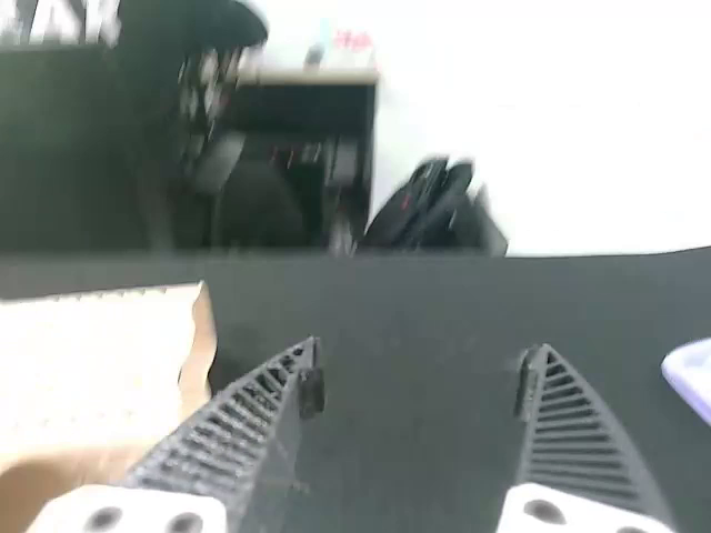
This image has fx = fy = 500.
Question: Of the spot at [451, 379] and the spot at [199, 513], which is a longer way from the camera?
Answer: the spot at [451, 379]

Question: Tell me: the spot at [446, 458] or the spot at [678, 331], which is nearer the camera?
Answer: the spot at [446, 458]

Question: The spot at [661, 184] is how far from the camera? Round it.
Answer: around 144 centimetres

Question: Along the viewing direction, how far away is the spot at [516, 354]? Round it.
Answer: around 39 centimetres

